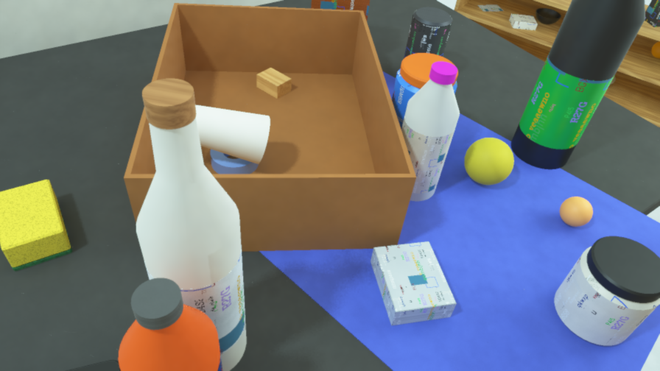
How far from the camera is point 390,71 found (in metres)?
0.927

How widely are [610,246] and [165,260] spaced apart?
44.1 cm

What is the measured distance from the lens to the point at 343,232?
591 mm

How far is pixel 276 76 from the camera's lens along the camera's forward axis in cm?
82.6

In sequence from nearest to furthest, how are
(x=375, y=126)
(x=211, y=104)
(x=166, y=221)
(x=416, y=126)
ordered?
1. (x=166, y=221)
2. (x=416, y=126)
3. (x=375, y=126)
4. (x=211, y=104)

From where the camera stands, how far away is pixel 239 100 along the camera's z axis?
81.3 cm

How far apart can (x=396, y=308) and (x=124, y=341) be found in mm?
278

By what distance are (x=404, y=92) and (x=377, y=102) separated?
0.045 metres

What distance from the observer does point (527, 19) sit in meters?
1.831

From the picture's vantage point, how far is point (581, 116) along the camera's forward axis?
0.691 m

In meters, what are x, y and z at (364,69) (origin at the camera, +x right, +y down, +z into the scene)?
(0.054, -0.181, 0.783)

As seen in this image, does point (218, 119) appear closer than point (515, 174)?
Yes

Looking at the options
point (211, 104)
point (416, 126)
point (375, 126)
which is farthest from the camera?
point (211, 104)

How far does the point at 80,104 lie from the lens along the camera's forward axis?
0.776m

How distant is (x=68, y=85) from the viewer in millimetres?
808

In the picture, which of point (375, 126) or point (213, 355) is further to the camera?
point (375, 126)

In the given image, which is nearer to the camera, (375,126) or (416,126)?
(416,126)

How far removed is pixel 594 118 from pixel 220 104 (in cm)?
63.6

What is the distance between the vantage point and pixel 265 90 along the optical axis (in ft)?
2.731

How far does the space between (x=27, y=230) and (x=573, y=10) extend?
0.691 metres

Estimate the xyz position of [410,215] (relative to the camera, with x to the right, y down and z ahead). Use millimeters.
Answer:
(106, 39, 664)

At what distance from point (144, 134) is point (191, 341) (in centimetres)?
30.4

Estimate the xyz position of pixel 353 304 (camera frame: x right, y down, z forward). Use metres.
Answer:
(0.027, 0.132, 0.557)
